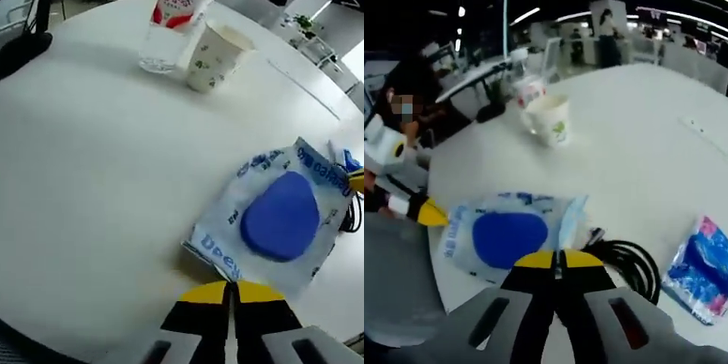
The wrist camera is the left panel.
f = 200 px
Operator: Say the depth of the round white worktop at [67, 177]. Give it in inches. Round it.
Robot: roughly 5 inches
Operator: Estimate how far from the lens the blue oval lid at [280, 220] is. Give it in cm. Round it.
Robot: roughly 16 centimetres
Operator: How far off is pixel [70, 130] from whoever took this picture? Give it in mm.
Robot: roughly 149 millimetres
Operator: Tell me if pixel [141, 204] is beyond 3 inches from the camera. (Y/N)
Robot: Y
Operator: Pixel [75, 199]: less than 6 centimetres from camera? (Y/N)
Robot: N
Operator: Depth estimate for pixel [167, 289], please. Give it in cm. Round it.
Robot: roughly 12 centimetres
